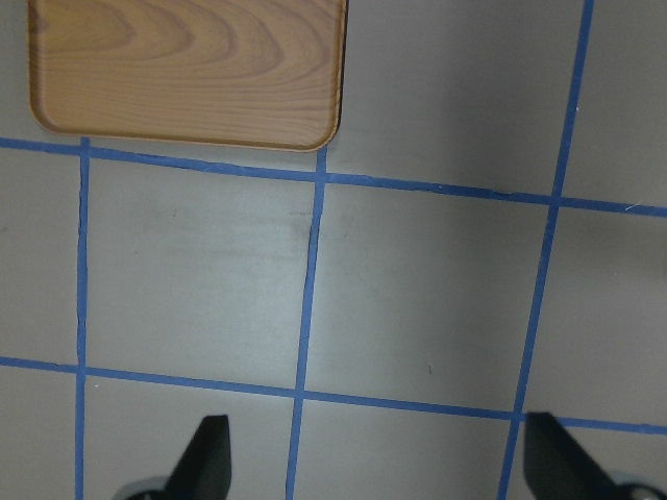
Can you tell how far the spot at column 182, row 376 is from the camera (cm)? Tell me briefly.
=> The depth is 53.2 cm.
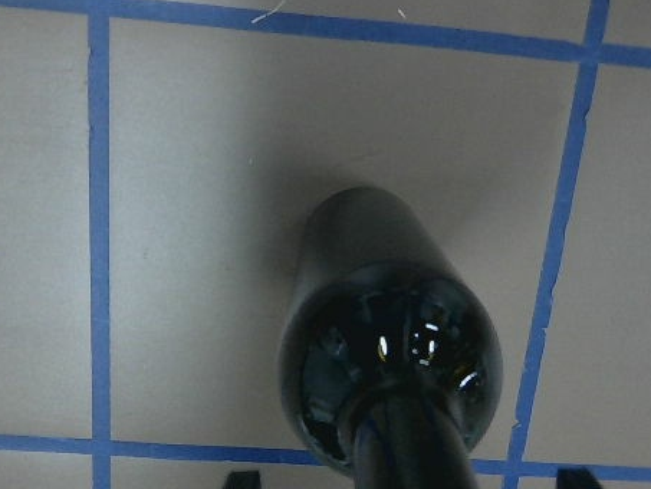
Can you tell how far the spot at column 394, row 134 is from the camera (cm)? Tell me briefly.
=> The depth is 33.9 cm.
